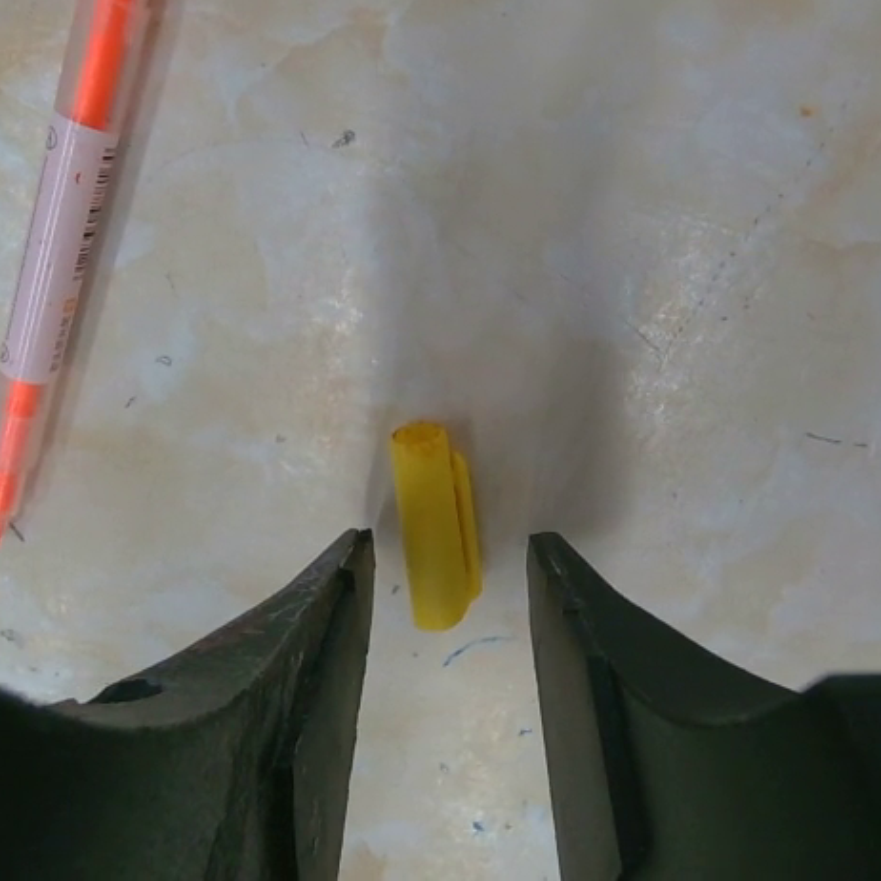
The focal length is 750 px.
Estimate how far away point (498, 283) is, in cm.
13.2
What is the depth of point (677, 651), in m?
0.084
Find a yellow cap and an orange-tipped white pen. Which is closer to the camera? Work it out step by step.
Yellow cap: pixel (435, 498), depth ≈ 14.2 cm
Orange-tipped white pen: pixel (113, 12), depth ≈ 11.0 cm
Comparison: 11.0 < 14.2
Closer to the camera: orange-tipped white pen
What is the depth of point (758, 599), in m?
0.157
